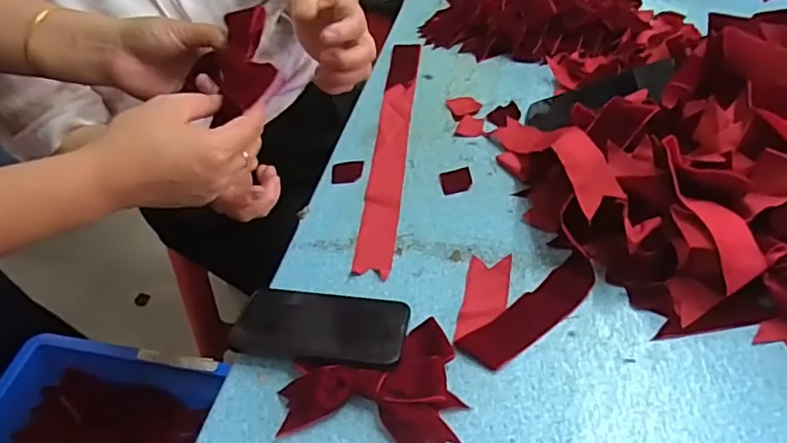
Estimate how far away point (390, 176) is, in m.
0.679
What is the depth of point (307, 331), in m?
0.508
